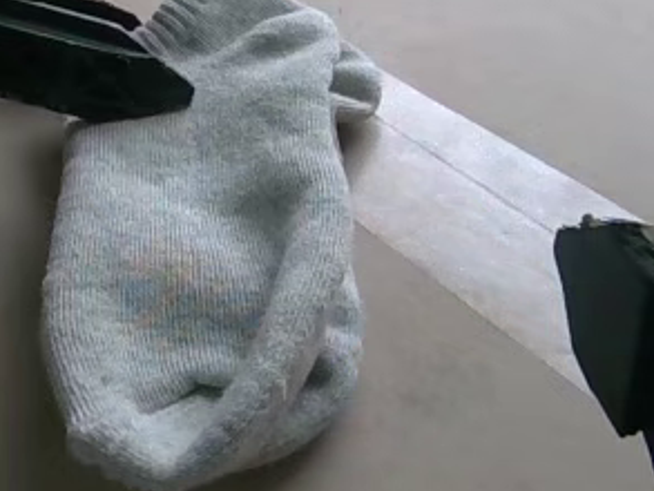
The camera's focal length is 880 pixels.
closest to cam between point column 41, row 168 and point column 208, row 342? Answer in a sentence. Point column 208, row 342 is nearer the lens.
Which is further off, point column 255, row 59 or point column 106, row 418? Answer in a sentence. My answer is point column 255, row 59.
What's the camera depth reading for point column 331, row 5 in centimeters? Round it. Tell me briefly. About 32 cm from the camera.
